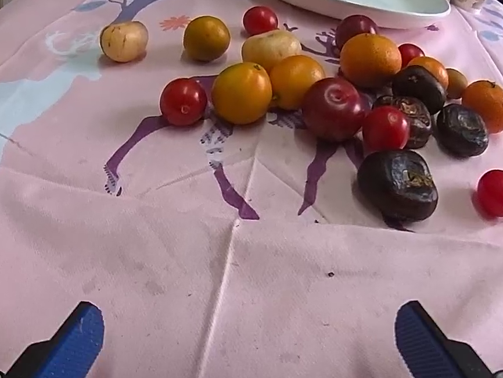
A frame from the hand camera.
(1) If this photo were rotated 180 degrees, which would then sit nearer the top edge, the fruits or the big dark fruit at (398, 185)? Answer in JSON.
Solution: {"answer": "the big dark fruit"}
(2) Sweeping upward from the bottom border of the picture, would the fruits be reached before the big dark fruit at (398, 185)? Answer in JSON.
Solution: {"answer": "no"}
